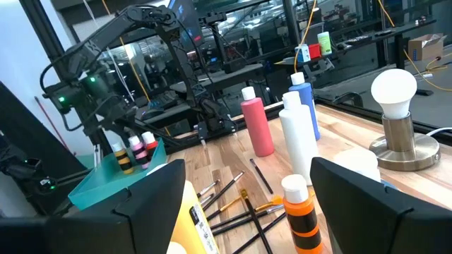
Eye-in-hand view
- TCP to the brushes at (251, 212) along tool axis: 203 millimetres
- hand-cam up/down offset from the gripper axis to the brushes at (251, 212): down 203 millimetres
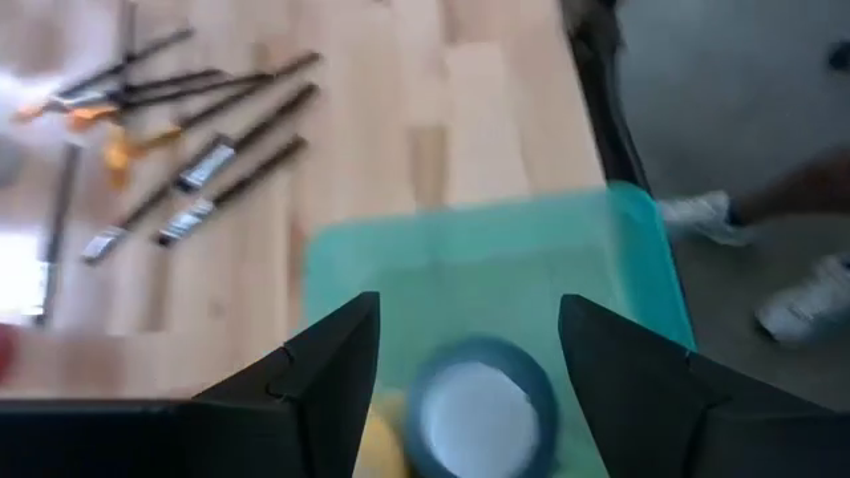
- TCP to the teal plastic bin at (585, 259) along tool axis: 166 millimetres
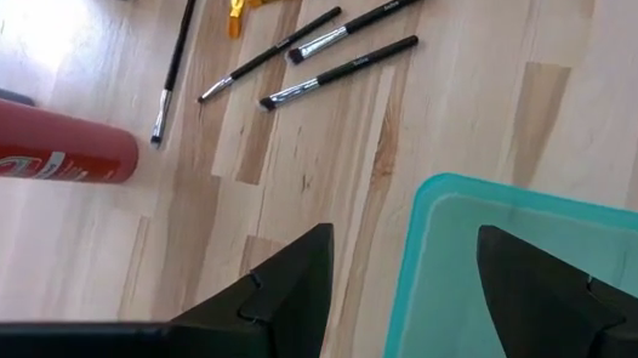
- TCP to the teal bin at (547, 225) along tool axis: 151 millimetres
